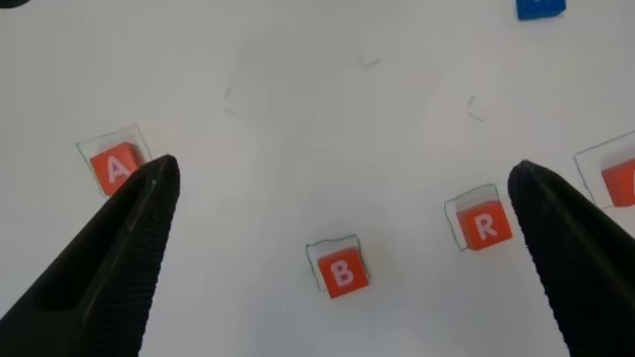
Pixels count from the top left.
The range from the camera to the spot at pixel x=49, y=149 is 326 millimetres.
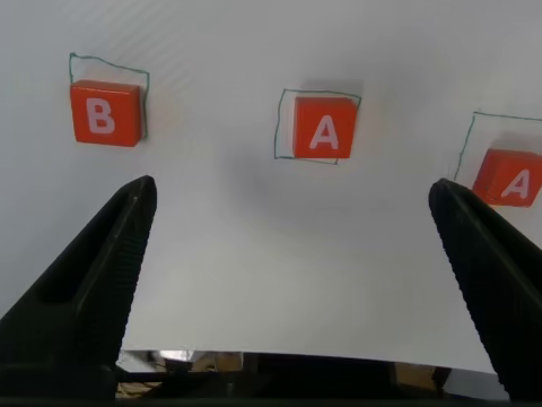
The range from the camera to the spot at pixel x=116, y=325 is 89 millimetres.
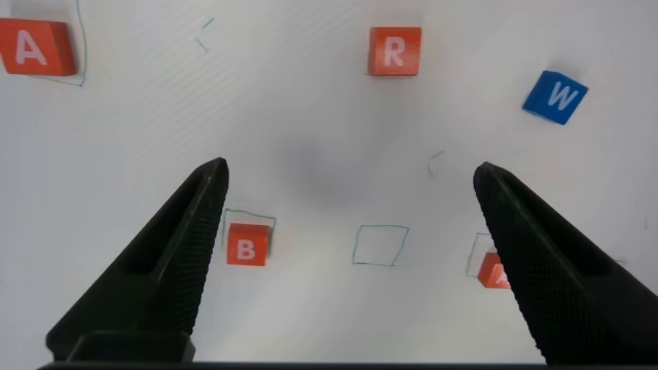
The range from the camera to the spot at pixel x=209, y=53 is 209 millimetres.
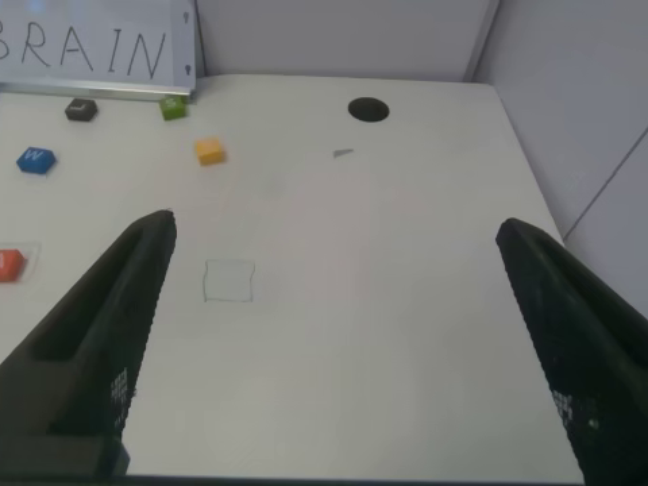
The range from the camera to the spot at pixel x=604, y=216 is 463 millimetres.
